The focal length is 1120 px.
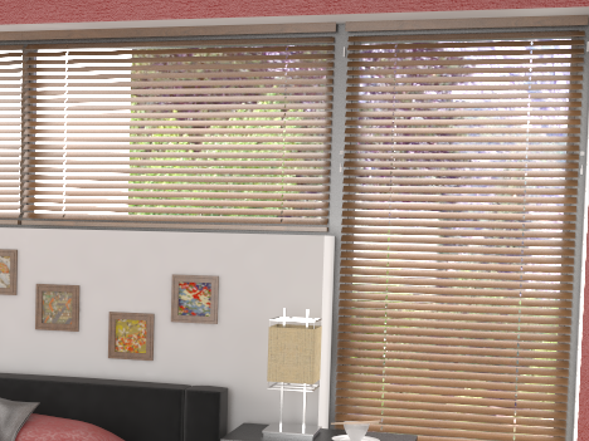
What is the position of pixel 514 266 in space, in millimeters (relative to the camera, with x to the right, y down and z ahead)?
(893, 195, 4697)

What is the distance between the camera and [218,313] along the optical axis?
15.2 ft

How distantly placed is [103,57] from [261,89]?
0.77 m

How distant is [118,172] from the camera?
498 centimetres

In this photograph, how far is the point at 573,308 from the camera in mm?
4677

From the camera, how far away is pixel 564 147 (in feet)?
15.3

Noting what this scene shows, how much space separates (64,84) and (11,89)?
294mm

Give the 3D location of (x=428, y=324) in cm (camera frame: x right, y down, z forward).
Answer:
(56, 44, 474)

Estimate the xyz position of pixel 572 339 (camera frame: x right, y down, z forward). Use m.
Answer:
(1.12, 0.49, 4.67)

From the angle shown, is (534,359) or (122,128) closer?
(534,359)

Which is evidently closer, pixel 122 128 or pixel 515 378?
pixel 515 378

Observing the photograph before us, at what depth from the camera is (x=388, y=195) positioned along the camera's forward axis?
4799mm

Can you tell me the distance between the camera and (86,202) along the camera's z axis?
5.01 metres

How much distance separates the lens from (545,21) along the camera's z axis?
4671 millimetres

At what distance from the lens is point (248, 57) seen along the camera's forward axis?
16.1 feet

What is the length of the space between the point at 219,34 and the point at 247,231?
0.86 meters

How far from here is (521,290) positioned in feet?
15.4

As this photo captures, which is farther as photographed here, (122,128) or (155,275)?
(122,128)

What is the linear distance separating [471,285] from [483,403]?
1.62 ft

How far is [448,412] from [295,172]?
1213 mm

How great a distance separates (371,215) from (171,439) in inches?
49.8
